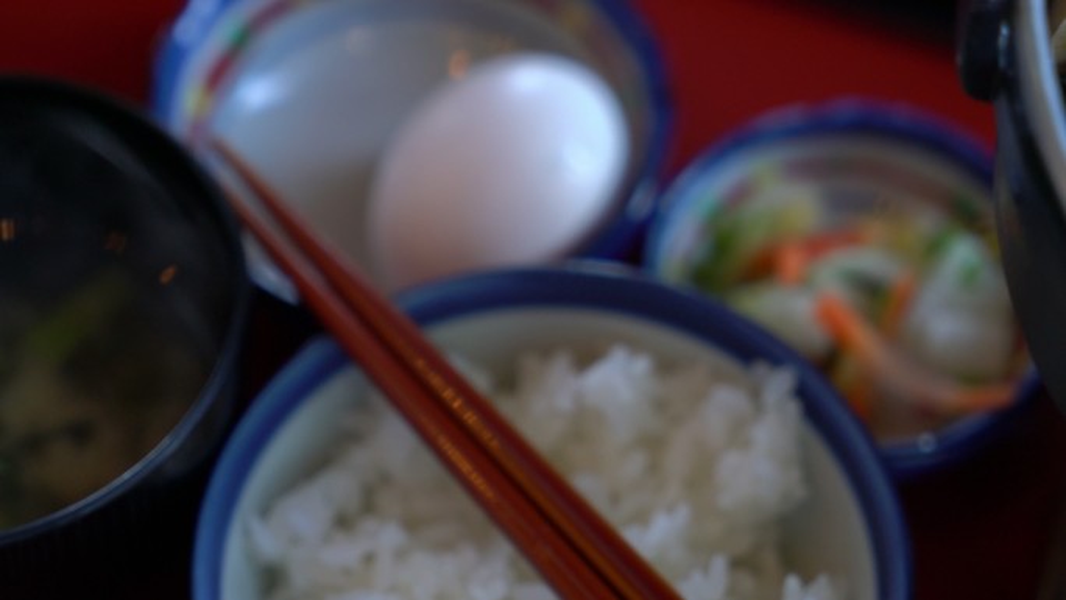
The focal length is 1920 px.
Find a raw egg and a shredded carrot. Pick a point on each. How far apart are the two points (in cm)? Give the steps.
Raw egg: at (496, 169), depth ≈ 38.0 cm
Shredded carrot: at (901, 368), depth ≈ 38.3 cm
Gap across the image ≈ 9.0 cm
Depth gap = 38.3 − 38.0 = 0.3 cm
Distance = √(gap across the image² + depth gap²) = √(9.0² + 0.3²) = 9.0 cm
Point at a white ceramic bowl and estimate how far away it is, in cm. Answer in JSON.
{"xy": [850, 186], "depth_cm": 41.6}
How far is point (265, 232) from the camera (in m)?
0.350
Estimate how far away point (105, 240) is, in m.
0.347
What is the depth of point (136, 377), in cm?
34.0
